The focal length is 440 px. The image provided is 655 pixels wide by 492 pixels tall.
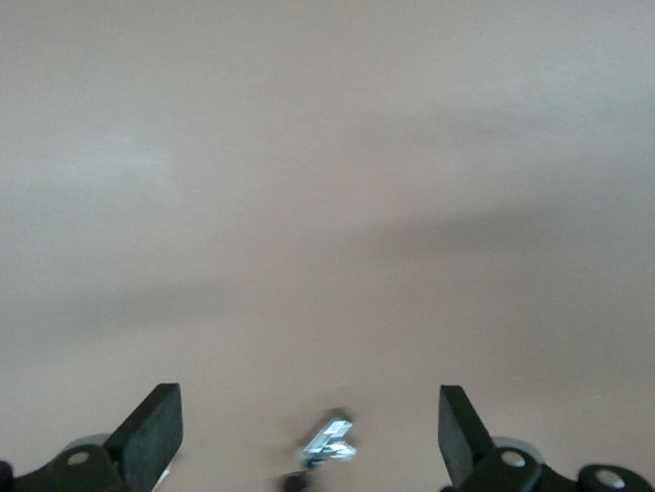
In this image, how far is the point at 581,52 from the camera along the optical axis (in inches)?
13.81

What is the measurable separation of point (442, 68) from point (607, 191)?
183 millimetres

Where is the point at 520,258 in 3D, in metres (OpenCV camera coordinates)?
(0.173, 0.011, 0.388)

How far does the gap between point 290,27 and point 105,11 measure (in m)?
0.141

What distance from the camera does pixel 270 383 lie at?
1.337 ft

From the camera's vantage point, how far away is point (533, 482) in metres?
0.096

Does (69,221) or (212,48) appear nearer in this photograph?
(212,48)

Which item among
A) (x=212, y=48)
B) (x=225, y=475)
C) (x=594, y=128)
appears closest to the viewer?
(x=212, y=48)

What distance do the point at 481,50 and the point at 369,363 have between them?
28.6 centimetres

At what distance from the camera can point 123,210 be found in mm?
368

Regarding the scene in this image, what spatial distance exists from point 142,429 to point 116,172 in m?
0.290

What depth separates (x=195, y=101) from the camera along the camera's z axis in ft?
1.151

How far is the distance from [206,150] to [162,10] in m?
0.109

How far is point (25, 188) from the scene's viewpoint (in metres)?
0.361

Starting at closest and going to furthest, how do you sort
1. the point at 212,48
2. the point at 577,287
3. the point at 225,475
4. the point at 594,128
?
the point at 212,48 → the point at 594,128 → the point at 577,287 → the point at 225,475

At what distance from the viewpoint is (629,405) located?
0.425 m

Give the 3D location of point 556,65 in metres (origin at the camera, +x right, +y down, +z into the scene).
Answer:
(0.188, -0.149, 0.352)

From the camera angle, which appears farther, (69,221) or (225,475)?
(225,475)

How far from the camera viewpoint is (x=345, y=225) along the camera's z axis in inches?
14.83

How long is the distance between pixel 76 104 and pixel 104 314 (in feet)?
0.581

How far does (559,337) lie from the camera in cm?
40.6

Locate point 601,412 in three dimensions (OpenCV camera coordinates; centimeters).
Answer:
(27.2, 16.5, 42.5)
